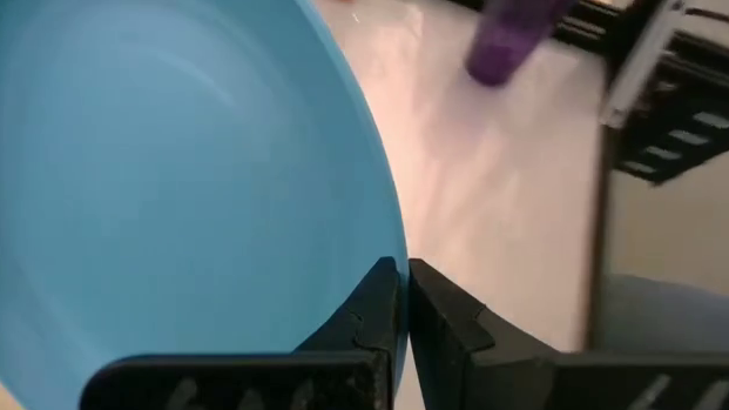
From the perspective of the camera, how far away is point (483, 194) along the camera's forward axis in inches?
17.66

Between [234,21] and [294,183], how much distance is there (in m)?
0.055

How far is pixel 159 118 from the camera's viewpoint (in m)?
0.134

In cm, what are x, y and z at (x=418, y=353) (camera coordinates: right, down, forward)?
(1.2, 3.3, 8.5)

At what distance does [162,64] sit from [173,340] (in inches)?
4.04

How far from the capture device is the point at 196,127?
0.132 metres

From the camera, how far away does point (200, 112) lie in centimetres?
13.1

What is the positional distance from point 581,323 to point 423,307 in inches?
15.76

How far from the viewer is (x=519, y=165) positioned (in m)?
0.475

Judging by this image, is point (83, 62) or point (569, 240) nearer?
point (83, 62)

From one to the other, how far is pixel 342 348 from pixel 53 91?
0.150 m

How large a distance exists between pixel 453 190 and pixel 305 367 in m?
0.426

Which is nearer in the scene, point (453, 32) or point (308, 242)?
point (308, 242)

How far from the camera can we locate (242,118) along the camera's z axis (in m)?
0.129

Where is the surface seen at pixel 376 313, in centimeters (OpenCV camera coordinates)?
(0.2, 2.0, 7.1)

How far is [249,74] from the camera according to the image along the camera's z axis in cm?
12.5

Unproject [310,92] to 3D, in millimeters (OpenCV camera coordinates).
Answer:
(-17, -35, 119)

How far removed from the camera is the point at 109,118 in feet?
0.450

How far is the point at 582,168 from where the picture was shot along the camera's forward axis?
489 mm

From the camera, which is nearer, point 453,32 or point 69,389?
point 69,389

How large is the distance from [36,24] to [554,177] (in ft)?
1.618
